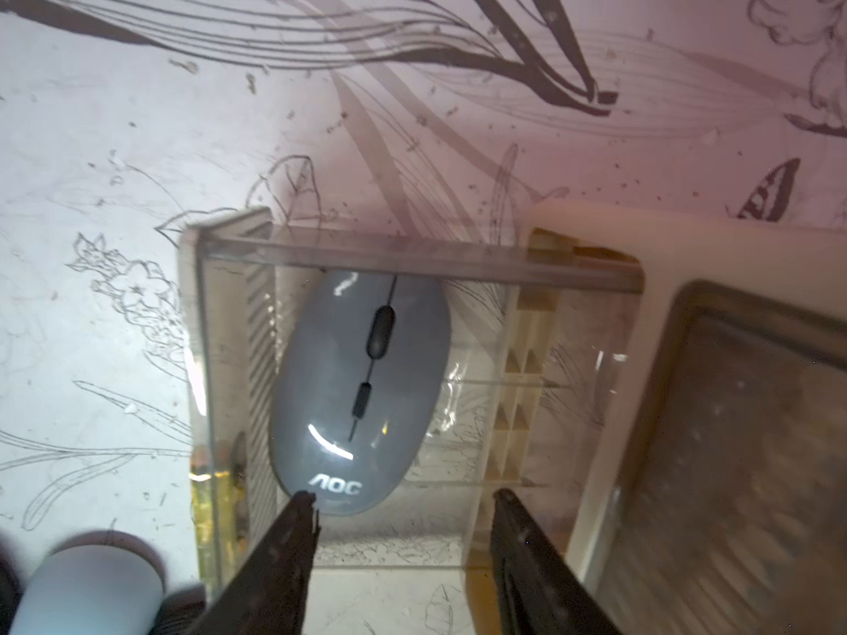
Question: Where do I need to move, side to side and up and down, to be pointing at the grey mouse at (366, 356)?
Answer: left 1.4 centimetres and up 1.3 centimetres

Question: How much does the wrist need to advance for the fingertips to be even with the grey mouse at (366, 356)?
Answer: 4.8 centimetres

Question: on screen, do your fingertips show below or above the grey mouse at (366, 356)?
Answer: below

